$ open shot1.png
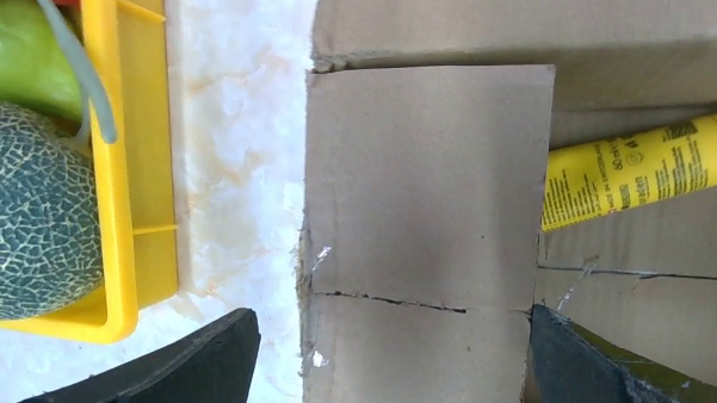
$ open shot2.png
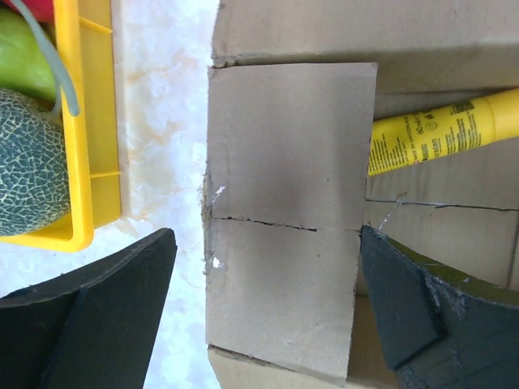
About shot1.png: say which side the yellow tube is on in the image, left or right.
Right.
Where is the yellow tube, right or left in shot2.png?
Right.
